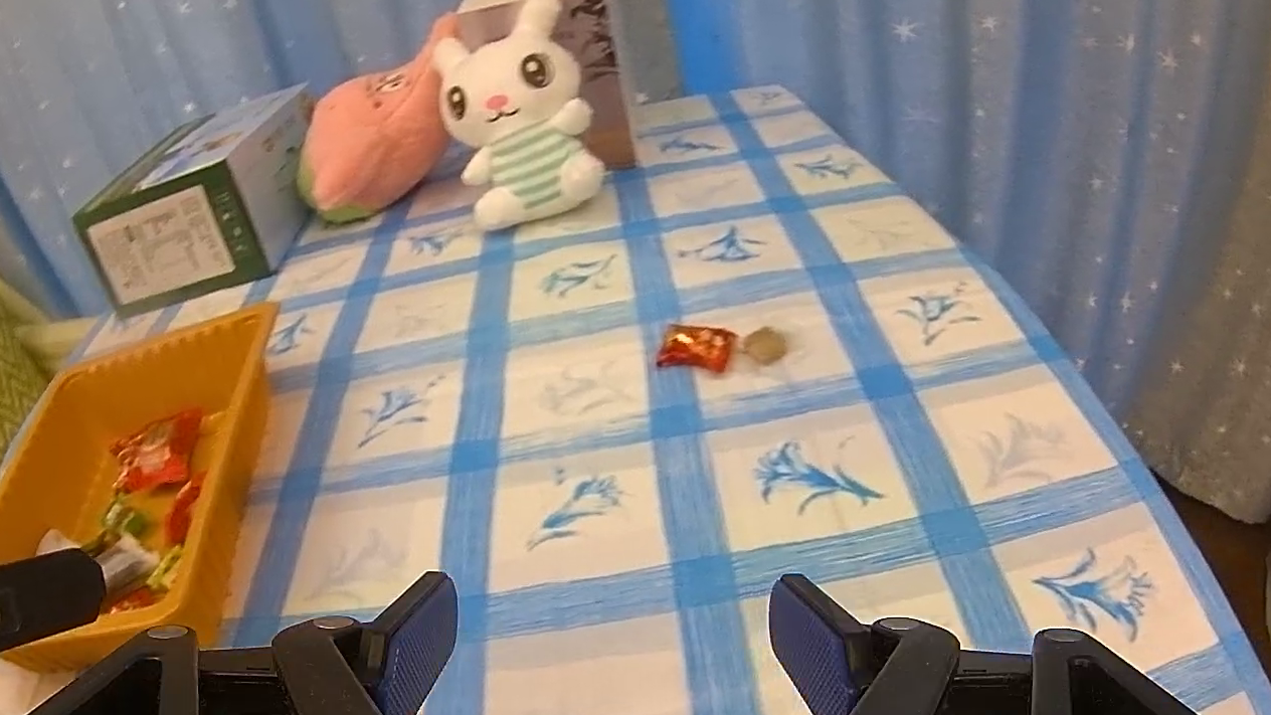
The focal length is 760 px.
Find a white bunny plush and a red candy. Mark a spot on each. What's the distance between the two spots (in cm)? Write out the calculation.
White bunny plush: pixel (512, 105), depth: about 57.2 cm
Red candy: pixel (691, 345), depth: about 44.8 cm
Gap across the image: about 24.4 cm
Depth gap = 57.2 - 44.8 = 12.4 cm
Total distance = sqrt(gap across the image^2 + depth gap^2) = sqrt(24.4^2 + 12.4^2) = 27.4 cm
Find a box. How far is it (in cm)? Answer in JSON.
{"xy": [210, 209], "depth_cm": 61.6}
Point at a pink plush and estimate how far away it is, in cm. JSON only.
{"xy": [377, 137], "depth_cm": 65.8}
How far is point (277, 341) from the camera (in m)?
0.57
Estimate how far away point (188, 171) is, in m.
0.60
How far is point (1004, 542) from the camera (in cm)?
31.7
